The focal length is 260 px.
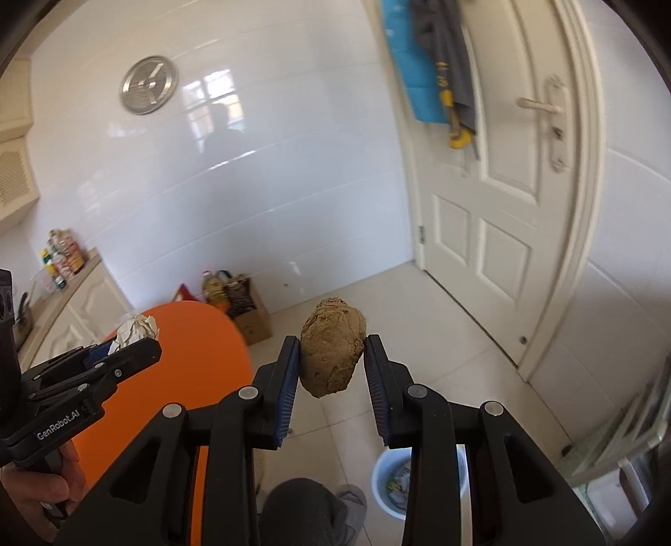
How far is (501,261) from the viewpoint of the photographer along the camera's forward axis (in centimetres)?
83.6

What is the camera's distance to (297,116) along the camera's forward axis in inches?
40.54

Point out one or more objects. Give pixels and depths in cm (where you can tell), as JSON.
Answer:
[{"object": "bin", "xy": [392, 483], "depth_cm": 62.4}, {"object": "white rack", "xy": [621, 454]}]

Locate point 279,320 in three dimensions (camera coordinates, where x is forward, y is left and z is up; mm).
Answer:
(1494, 298, -259)

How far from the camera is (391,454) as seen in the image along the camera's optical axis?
0.577m

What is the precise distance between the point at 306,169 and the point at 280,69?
0.527 metres

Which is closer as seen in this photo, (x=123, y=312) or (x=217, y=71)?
(x=217, y=71)

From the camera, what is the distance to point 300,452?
2.753 feet

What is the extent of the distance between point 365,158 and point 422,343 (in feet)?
3.145

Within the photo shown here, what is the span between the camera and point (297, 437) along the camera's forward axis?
89.6cm

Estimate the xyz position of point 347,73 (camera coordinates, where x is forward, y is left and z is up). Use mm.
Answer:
(960, -87, 971)

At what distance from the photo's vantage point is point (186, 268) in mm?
1249

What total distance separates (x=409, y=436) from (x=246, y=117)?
4.113 ft

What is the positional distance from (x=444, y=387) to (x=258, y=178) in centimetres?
125.3

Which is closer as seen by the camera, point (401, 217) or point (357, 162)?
point (357, 162)

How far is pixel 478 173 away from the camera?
77.7 cm

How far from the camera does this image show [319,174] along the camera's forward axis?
1210 millimetres

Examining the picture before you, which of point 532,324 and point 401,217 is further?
point 401,217
